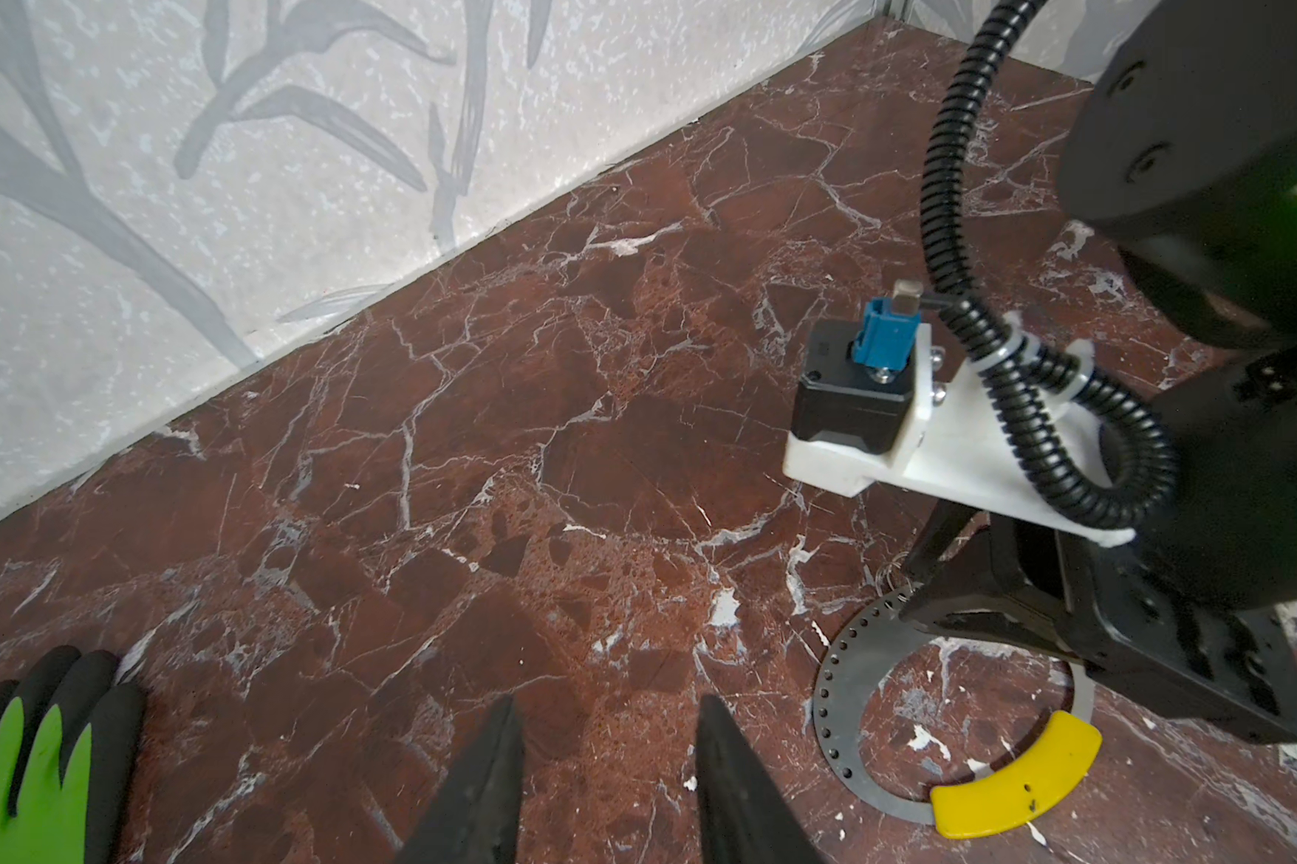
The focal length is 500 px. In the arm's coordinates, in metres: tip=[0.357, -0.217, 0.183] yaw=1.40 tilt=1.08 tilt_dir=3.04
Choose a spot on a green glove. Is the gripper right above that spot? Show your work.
Green glove: pixel (40, 764)
Where the gripper would land: (654, 777)
Gap right in the image: about -0.318 m
Gap up in the image: about 0.011 m
Image right, in the arm's axes = (cos(yaw), sin(yaw)) = (cos(1.40), sin(1.40)) = (0.170, 0.985)
Image up, in the arm's axes = (-sin(yaw), cos(yaw)) = (-0.985, 0.170)
Move = gap right * image right + gap up * image up = -0.318 * (0.170, 0.985) + 0.011 * (-0.985, 0.170) = (-0.065, -0.311) m
Goal = tip + move = (0.357, -0.217) + (-0.065, -0.311) = (0.292, -0.528) m
Length of the move = sqrt((-0.065)^2 + (-0.311)^2) = 0.318 m
Lined up (within 0.02 m)? 0.318 >= 0.02, so no
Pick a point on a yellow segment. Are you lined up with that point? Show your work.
Yellow segment: pixel (986, 807)
Where the gripper would land: (654, 777)
Gap right in the image: about 0.141 m
Gap up in the image: about -0.013 m
Image right, in the arm's axes = (cos(yaw), sin(yaw)) = (cos(1.40), sin(1.40)) = (0.170, 0.985)
Image up, in the arm's axes = (-sin(yaw), cos(yaw)) = (-0.985, 0.170)
Move = gap right * image right + gap up * image up = 0.141 * (0.170, 0.985) + (-0.013) * (-0.985, 0.170) = (0.037, 0.137) m
Goal = tip + move = (0.357, -0.217) + (0.037, 0.137) = (0.394, -0.080) m
Length of the move = sqrt(0.037^2 + 0.137^2) = 0.142 m
Lined up (within 0.02 m)? 0.142 >= 0.02, so no
